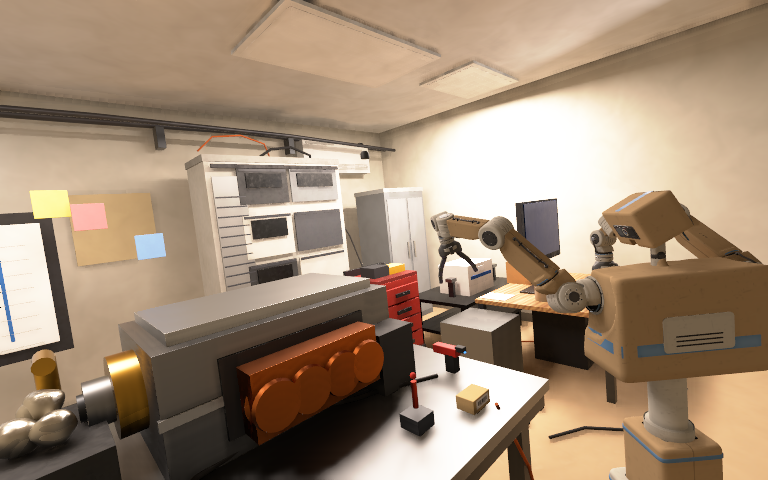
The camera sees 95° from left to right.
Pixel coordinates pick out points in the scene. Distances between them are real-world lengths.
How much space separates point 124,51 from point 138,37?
11.18 inches

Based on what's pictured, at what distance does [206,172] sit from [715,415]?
15.224 ft

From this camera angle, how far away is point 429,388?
5.691 ft

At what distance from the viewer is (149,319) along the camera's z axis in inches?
58.69

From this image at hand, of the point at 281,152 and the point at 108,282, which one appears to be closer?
the point at 108,282

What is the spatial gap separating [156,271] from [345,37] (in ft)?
10.517

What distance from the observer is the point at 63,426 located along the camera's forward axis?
114.1cm

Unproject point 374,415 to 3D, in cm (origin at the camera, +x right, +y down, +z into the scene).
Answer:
(-4.2, 76.8, 155.1)

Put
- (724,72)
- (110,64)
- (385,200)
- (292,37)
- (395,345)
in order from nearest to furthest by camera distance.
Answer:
1. (395,345)
2. (292,37)
3. (110,64)
4. (724,72)
5. (385,200)

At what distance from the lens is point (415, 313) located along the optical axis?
3.945 meters

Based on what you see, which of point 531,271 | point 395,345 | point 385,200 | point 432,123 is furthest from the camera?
point 432,123

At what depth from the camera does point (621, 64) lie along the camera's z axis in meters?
3.738

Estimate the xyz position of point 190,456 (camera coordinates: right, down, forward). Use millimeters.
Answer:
(-683, 764, 1250)

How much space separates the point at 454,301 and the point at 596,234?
8.782ft

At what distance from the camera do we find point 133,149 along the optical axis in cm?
384.0

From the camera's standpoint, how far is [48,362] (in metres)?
1.284

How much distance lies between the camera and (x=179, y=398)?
4.031 feet

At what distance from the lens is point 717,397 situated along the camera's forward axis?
8.976 ft

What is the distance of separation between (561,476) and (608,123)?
351.2 centimetres

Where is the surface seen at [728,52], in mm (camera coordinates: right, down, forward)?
(3085, -1679, 3173)

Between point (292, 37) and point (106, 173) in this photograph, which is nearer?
point (292, 37)

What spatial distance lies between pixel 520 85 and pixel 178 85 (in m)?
3.907

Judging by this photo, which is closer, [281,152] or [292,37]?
[292,37]
